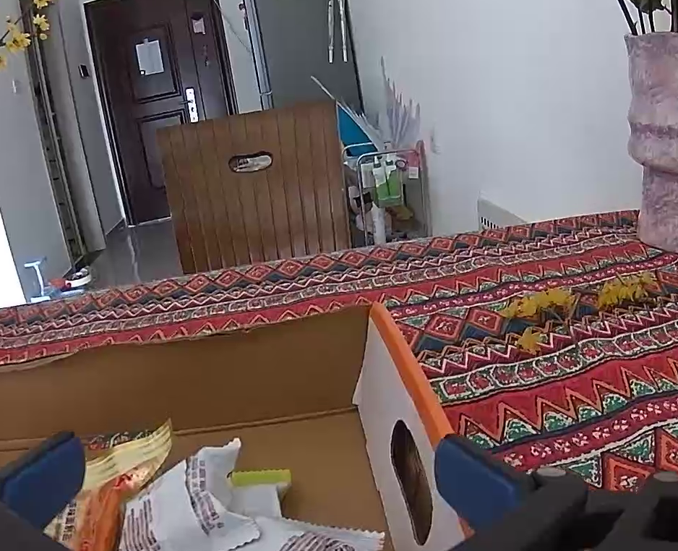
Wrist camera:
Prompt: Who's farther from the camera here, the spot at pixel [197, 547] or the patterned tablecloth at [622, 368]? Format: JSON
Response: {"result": "patterned tablecloth at [622, 368]"}

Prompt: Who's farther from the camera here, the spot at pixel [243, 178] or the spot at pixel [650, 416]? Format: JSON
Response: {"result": "spot at pixel [243, 178]"}

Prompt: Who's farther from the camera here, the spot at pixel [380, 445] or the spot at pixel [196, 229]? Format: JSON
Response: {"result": "spot at pixel [196, 229]"}

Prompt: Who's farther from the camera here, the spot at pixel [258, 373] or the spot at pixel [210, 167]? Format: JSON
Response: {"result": "spot at pixel [210, 167]"}

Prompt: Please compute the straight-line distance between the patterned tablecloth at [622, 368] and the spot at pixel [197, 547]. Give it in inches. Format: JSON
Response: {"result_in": 11.4}

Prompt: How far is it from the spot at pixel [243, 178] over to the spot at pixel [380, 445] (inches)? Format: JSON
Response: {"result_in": 37.1}

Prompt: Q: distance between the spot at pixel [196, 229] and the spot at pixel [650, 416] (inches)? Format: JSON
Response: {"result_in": 39.9}

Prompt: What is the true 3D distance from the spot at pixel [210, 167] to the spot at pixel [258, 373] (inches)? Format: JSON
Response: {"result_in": 35.2}

